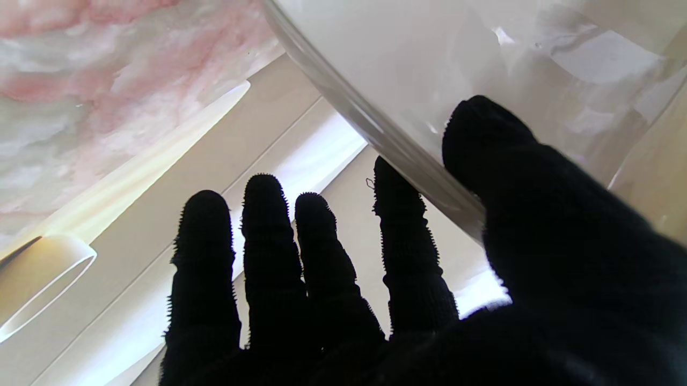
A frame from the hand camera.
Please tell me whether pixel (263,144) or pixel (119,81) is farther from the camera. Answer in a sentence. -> Between pixel (263,144) and pixel (119,81), the object deeper in the scene is pixel (263,144).
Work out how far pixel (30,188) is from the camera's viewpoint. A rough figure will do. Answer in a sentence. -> The z-distance from the camera to pixel (30,188) is 26 cm.
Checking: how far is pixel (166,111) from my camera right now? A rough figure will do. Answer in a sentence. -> Pixel (166,111) appears at a camera distance of 30 cm.
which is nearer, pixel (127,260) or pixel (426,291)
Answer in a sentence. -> Of pixel (127,260) and pixel (426,291), the one in front from the camera's view is pixel (426,291).
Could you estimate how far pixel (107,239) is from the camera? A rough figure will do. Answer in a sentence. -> From the look of it, pixel (107,239) is 32 cm from the camera.
